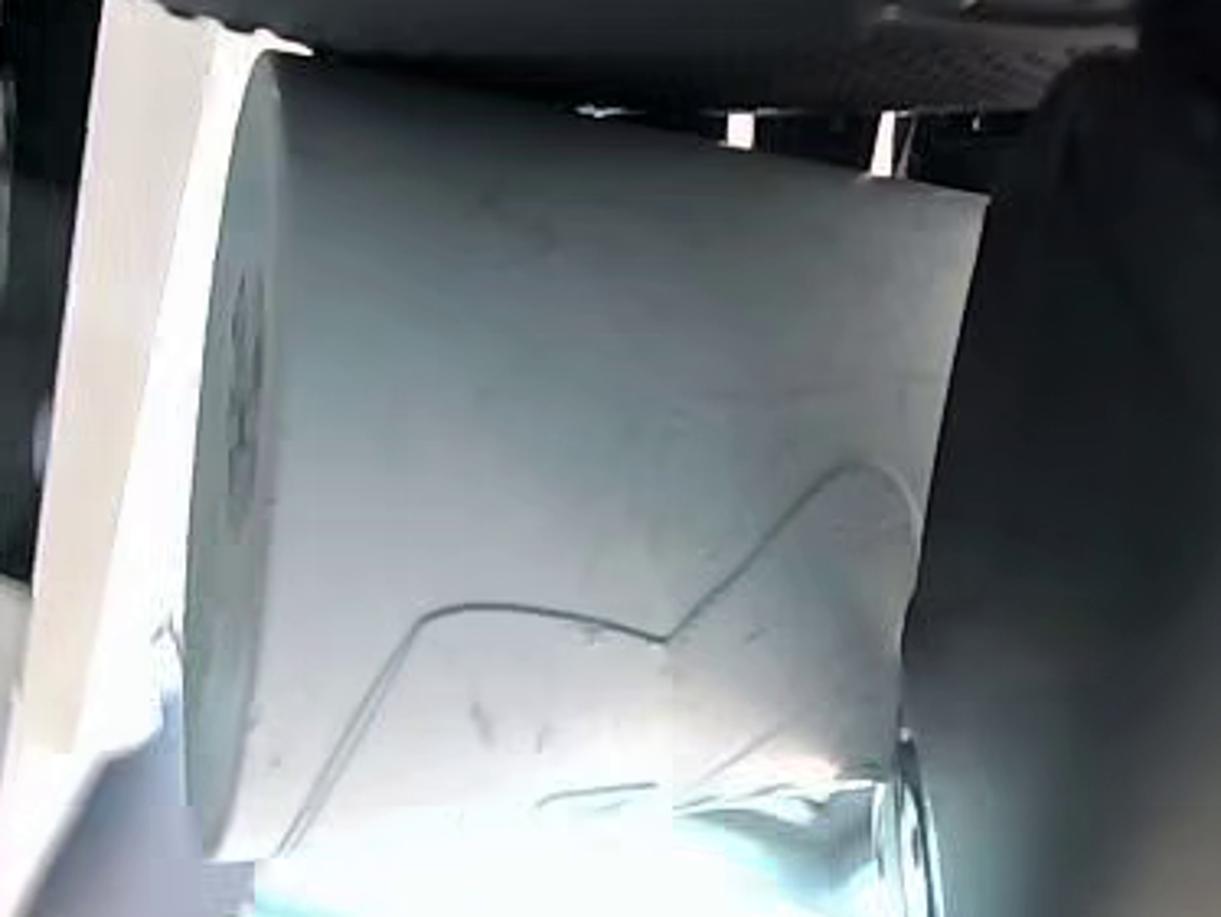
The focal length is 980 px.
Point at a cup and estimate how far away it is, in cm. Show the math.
Location: (576, 487)
Edge pixels: (496, 801), (620, 124)
Span in the image = √((620 − 496)² + (801 − 124)²) = 688 px
Physical span ≈ 5.2 cm
Depth = focal length × physical span ÷ span in the image = 980 × 5.2 ÷ 688 = 7.4 cm
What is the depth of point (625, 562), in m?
0.071
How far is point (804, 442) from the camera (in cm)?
7.6
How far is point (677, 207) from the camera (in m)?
0.076
